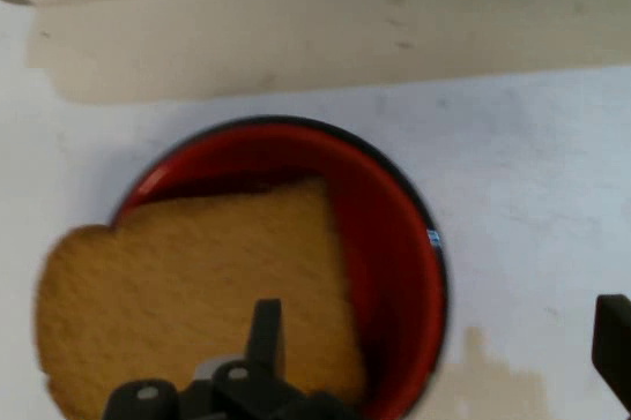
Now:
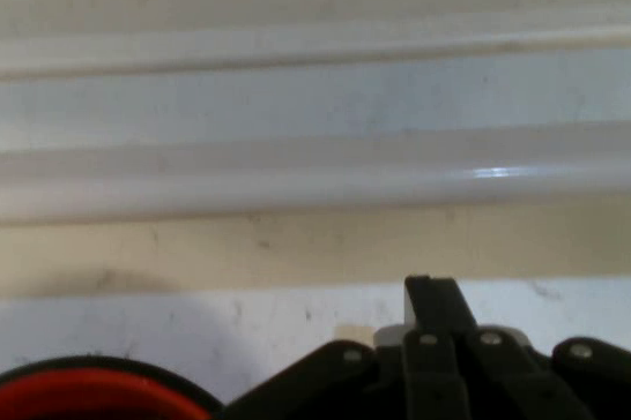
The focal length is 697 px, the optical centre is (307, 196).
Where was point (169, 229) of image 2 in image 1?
[317, 34]
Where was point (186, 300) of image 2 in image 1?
[334, 93]
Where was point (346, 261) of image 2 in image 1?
[474, 54]
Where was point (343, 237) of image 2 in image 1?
[472, 32]
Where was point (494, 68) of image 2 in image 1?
out of view
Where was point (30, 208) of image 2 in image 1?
out of view
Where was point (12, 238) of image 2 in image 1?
[187, 48]
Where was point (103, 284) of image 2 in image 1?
[264, 83]
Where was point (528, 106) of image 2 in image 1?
out of view
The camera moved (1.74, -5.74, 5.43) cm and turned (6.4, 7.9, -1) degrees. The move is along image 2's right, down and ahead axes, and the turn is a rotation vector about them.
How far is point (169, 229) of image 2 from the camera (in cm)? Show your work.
Match in image 1: (317, 34)
Lens distortion: small
Without the rotation = (317, 34) rotated by (-6.4, -7.9, 1) degrees = (223, 113)
Parallax in y = 113 - 229 = -116 px
Pixels from centre = 113 - 196 = -83 px
Depth = (focal length · move down - pixels from centre · move ahead) / parallax = (697 · (-5.74) - (-83) · 5.43) / (-116) = (-4000.78 - (-450.69)) / (-116) = -3550.09 / (-116) = 30.6 cm
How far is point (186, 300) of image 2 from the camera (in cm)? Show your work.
Match in image 1: (334, 93)
Lens distortion: small
Without the rotation = (334, 93) rotated by (-6.4, -7.9, 1) degrees = (239, 171)
Parallax in y = 171 - 300 = -129 px
Pixels from centre = 171 - 196 = -25 px
Depth = (focal length · move down - pixels from centre · move ahead) / parallax = (697 · (-5.74) - (-25) · 5.43) / (-129) = (-4000.78 - (-135.75)) / (-129) = -3865.03 / (-129) = 30.0 cm
